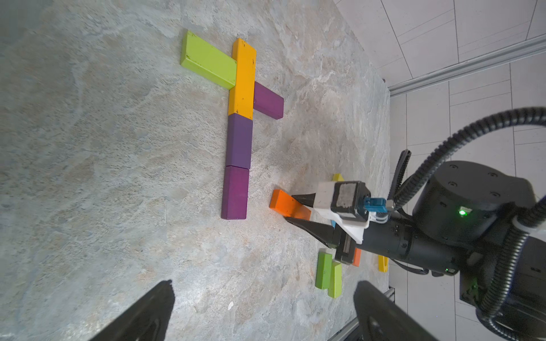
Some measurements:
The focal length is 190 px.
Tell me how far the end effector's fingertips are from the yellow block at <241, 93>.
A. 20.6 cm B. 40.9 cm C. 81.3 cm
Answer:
A
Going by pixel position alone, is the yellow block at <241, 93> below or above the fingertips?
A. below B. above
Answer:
B
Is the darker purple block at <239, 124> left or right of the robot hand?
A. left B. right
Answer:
A
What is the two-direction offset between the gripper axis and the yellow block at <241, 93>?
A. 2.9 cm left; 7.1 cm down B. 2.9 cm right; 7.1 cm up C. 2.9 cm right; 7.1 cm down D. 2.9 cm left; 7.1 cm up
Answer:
D
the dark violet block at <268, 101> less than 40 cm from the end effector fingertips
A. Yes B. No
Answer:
A
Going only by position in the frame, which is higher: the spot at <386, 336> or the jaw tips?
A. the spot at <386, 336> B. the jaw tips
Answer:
B
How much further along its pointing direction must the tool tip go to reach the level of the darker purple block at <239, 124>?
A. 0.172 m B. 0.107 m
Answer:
A
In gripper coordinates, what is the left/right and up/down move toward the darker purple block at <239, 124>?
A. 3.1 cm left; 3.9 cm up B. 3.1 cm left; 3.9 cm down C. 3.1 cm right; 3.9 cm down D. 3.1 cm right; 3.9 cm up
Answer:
A
